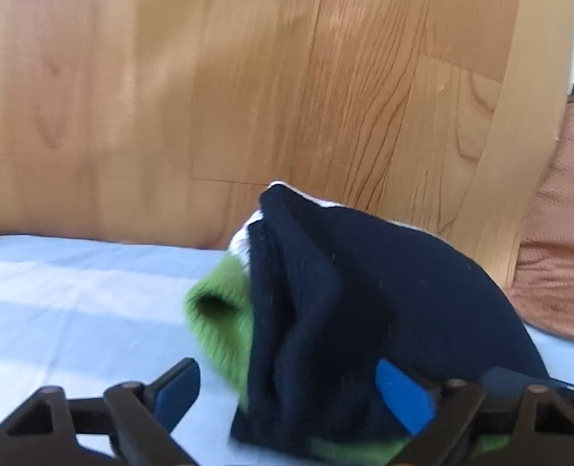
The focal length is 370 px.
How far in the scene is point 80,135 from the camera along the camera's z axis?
0.896ft

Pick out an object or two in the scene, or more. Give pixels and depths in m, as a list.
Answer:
- light blue bed sheet (11, 304): 0.216 m
- wooden headboard (235, 85): 0.277 m

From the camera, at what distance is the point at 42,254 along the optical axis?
0.280 m

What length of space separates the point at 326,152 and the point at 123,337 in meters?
0.215

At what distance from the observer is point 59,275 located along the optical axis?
0.850ft

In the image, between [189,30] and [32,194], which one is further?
[32,194]

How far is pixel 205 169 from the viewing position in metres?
0.305

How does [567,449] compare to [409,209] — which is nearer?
[567,449]

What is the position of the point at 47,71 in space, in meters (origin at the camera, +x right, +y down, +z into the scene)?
(-0.197, -0.141, 0.242)

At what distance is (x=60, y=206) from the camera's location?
11.78 inches

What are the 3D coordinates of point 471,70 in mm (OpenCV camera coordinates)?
(160, -149, 279)

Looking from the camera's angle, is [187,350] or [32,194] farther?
[32,194]

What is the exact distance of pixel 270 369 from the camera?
0.451 ft

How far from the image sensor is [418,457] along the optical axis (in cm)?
5.8

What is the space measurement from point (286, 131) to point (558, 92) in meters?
0.280

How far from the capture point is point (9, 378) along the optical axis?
16.0 centimetres

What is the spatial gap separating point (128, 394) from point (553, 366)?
1.045 ft

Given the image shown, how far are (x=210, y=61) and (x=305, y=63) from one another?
2.90 inches
